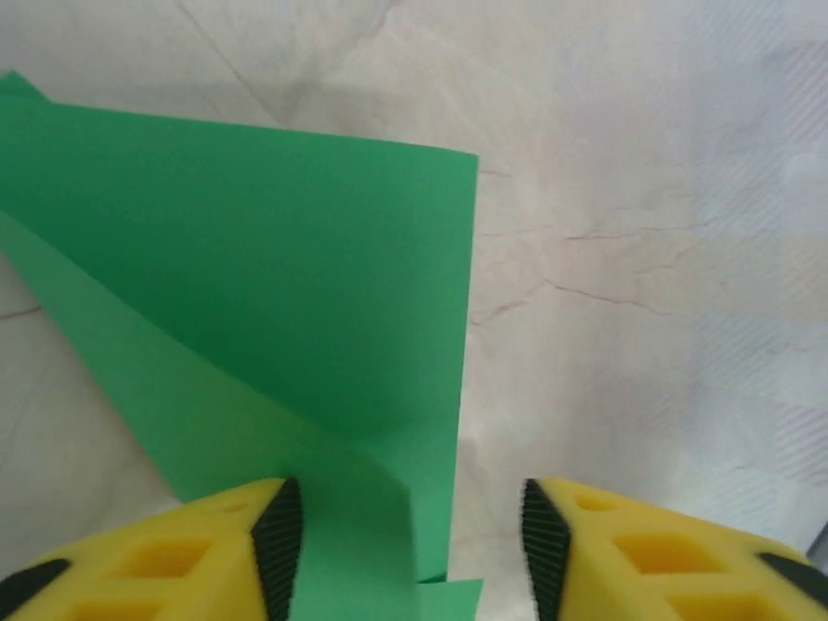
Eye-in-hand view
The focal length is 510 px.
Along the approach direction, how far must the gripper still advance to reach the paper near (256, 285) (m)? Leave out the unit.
0.028

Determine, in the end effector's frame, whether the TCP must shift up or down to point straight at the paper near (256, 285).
up

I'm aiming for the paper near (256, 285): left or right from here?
left

